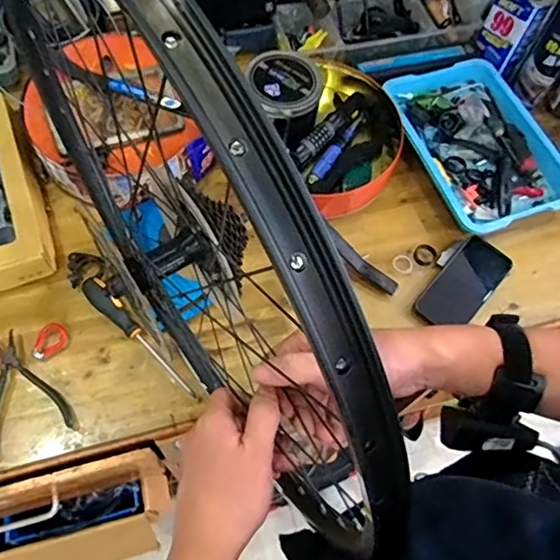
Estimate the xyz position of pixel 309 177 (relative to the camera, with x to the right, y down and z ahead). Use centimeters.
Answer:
(4.6, -16.2, 85.8)

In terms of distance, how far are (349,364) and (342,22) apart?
2.969 feet

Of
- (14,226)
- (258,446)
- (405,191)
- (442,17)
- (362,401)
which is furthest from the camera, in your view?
(442,17)

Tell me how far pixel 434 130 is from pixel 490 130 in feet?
0.306

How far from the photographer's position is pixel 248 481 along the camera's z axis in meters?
0.364

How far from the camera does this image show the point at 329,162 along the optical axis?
869 mm

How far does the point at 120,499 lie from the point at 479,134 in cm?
85.5

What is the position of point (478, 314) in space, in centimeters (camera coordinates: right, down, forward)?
(30.0, 5.2, 81.9)

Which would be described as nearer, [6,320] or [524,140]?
[6,320]

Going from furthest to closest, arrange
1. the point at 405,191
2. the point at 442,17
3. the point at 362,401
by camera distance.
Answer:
the point at 442,17 → the point at 405,191 → the point at 362,401

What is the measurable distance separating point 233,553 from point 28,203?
1.991 ft

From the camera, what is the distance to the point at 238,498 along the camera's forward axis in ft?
1.172

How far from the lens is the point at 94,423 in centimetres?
70.4

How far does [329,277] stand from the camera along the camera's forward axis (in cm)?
23.1

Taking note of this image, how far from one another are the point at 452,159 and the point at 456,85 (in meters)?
0.156

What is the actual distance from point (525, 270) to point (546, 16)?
1.393 ft

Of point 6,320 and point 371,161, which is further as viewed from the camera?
point 371,161

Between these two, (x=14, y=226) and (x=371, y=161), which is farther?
(x=371, y=161)

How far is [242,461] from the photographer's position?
0.369 metres

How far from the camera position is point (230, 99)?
8.72 inches

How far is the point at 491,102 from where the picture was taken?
0.954m

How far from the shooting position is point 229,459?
370 mm

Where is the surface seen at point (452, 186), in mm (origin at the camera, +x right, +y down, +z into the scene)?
(276, -149, 867)
